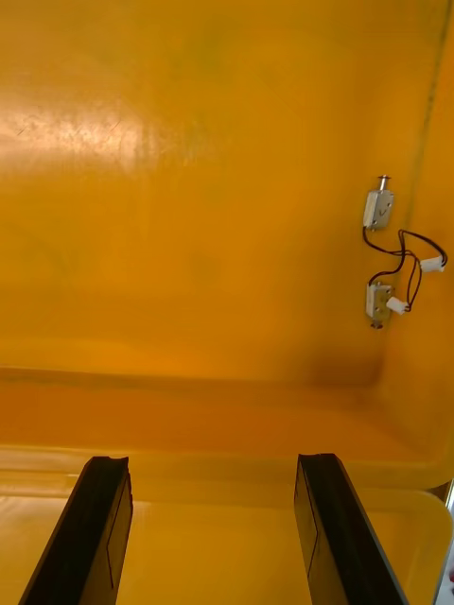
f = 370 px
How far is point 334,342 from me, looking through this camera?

That's 9 in.

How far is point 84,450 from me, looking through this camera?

That's 7 in.

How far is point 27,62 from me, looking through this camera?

That's 7 in.

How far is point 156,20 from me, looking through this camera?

That's 7 in.

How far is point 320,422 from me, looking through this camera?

That's 8 in.

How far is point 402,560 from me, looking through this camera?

That's 8 in.

